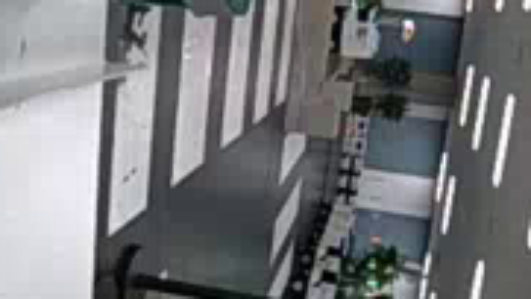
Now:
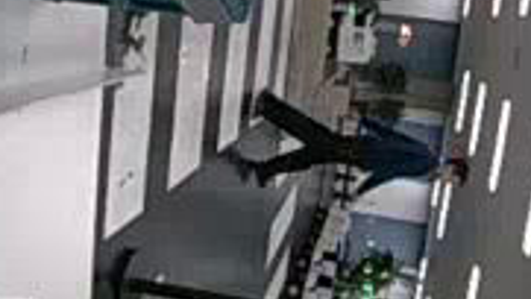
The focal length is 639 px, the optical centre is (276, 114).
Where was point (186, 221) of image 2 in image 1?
[190, 218]
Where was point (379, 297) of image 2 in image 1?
[384, 292]
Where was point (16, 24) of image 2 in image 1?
[14, 20]
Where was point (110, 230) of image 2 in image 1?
[112, 227]
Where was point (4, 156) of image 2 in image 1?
[2, 153]
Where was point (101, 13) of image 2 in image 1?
[100, 7]
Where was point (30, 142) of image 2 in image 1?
[29, 138]
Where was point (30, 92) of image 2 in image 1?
[28, 87]
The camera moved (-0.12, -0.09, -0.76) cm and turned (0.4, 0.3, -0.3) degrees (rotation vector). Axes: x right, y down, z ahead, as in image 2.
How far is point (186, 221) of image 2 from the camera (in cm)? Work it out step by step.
Match in image 1: (190, 218)
Lens distortion: small
Corrected for the turn = (190, 218) rotated by (-0.4, -0.3, 0.3) degrees = (186, 222)
Shift in y = 222 - 221 = 1 px, too small to triangulate
Depth ≈ 369.2 cm
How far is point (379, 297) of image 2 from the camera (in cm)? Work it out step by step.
Match in image 1: (384, 292)
Lens distortion: small
Corrected for the turn = (384, 292) rotated by (-0.4, -0.3, 0.3) degrees = (380, 297)
Shift in x = 380 - 379 = 1 px, too small to triangulate
Depth ≈ 1048.3 cm
